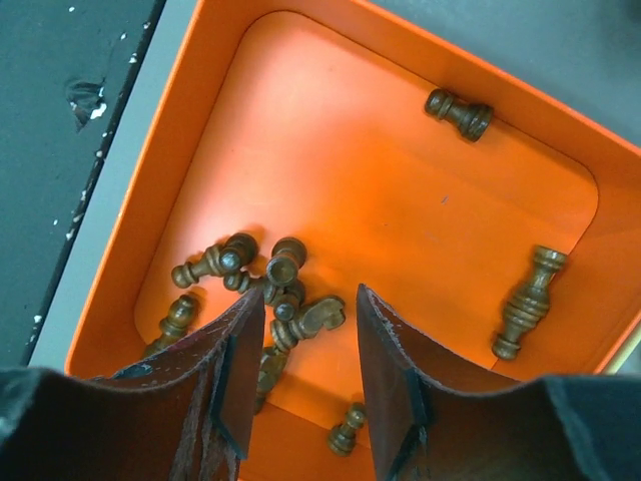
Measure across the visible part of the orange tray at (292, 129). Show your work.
Actual size ≈ 18.3 cm
Opposite edges: (134, 174), (609, 359)
Apparent size = √((609 − 134)² + (359 − 174)²) = 510 px
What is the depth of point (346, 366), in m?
0.210
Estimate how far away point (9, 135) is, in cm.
18.7
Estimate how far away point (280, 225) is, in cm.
19.3
